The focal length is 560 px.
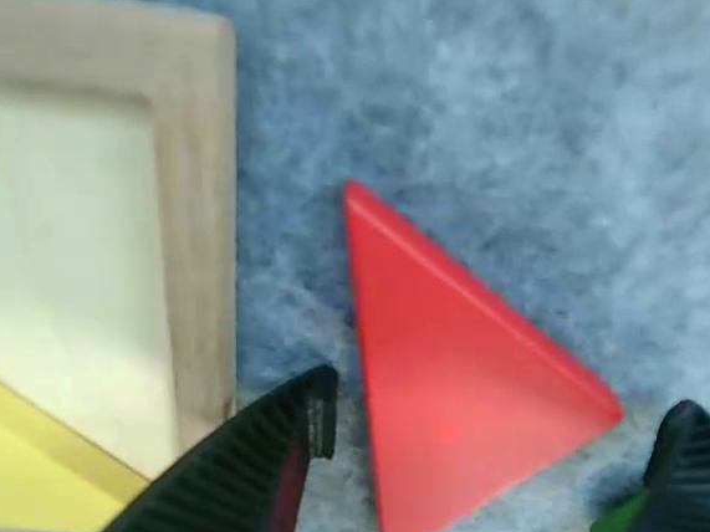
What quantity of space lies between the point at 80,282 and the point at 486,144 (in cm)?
7.3

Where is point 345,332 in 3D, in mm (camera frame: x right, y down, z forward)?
(-2, 13, 107)

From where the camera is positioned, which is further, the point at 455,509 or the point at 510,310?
the point at 455,509

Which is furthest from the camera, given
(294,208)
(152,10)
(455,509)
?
(455,509)

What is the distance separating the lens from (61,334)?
0.107m

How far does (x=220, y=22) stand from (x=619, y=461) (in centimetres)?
11.7

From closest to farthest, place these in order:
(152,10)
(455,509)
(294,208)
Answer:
1. (152,10)
2. (294,208)
3. (455,509)

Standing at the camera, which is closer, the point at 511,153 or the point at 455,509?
the point at 511,153

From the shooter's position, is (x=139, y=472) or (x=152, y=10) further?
(x=139, y=472)

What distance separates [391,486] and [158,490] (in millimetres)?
52

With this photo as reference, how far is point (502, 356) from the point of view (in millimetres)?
98

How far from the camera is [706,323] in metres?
0.102

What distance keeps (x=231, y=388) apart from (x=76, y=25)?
2.59 inches

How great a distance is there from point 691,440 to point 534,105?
6.1 cm

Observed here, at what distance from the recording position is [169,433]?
12.0 centimetres

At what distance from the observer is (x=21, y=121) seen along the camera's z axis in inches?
3.34

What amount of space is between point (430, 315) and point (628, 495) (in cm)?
7.6

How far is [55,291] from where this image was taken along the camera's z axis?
0.101 metres

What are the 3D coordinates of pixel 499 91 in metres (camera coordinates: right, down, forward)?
(0.021, -0.026, 0.082)

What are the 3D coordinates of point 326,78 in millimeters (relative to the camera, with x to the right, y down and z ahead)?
(-4, -27, 83)

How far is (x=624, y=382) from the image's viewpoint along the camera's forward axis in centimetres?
11.0

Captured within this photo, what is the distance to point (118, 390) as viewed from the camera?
114mm

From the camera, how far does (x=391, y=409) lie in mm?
106
